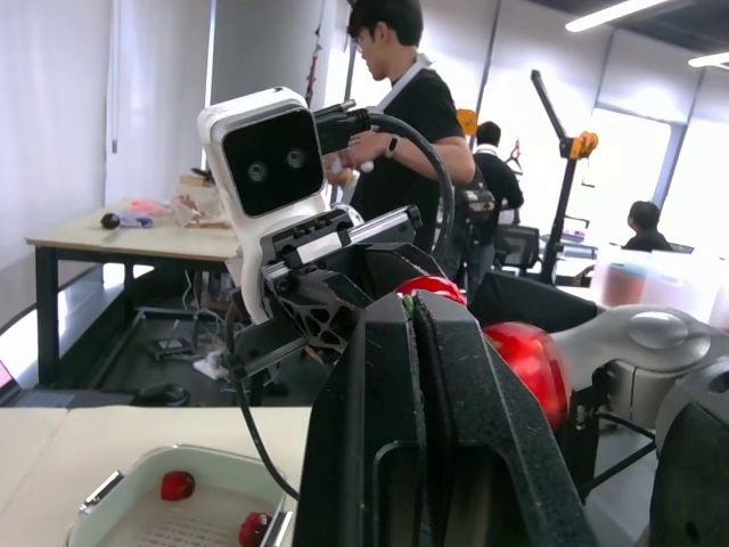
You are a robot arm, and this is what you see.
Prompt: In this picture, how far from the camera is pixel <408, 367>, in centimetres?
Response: Maybe 6.7 cm.

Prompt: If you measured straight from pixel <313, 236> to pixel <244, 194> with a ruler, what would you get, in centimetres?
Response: They're about 3.4 cm apart.

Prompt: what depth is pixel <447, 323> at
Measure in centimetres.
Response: Roughly 7.6 cm.

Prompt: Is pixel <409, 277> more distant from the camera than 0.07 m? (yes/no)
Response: Yes.

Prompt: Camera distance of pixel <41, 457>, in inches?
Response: Somewhere near 19.5 in.

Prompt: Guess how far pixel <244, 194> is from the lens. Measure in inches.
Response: About 7.3 in from the camera.

